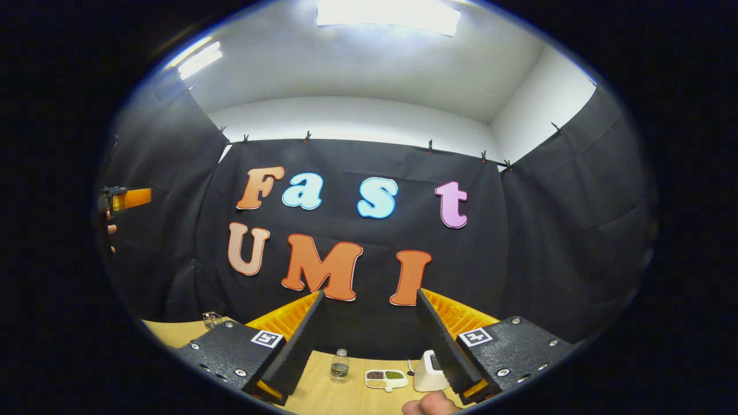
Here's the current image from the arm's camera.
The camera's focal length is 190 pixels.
<question>checking depth order, the spot at pixel (x=488, y=122) or the spot at pixel (x=278, y=269) nearer the camera?
A) the spot at pixel (x=488, y=122) B) the spot at pixel (x=278, y=269)</question>
<answer>B) the spot at pixel (x=278, y=269)</answer>
<question>checking depth order, the spot at pixel (x=324, y=270) or the spot at pixel (x=440, y=110) nearer the camera?
A) the spot at pixel (x=440, y=110) B) the spot at pixel (x=324, y=270)</question>
<answer>B) the spot at pixel (x=324, y=270)</answer>
<question>checking depth order, the spot at pixel (x=339, y=294) or the spot at pixel (x=471, y=323) nearer the camera?
A) the spot at pixel (x=471, y=323) B) the spot at pixel (x=339, y=294)</question>
<answer>A) the spot at pixel (x=471, y=323)</answer>
<question>How far apart, point to point, are the spot at pixel (x=339, y=294) and the spot at pixel (x=278, y=269)?
A) 1.4in B) 5.6in C) 2.8in D) 11.4in</question>
<answer>D) 11.4in</answer>
<question>Depth estimate for the spot at pixel (x=289, y=150), please.
A) 16.9in B) 35.1in</question>
<answer>B) 35.1in</answer>
<question>Could you work out the distance between the spot at pixel (x=324, y=270) and the spot at pixel (x=440, y=110)?
A) 46.4in B) 103.1in C) 69.2in</question>
<answer>B) 103.1in</answer>
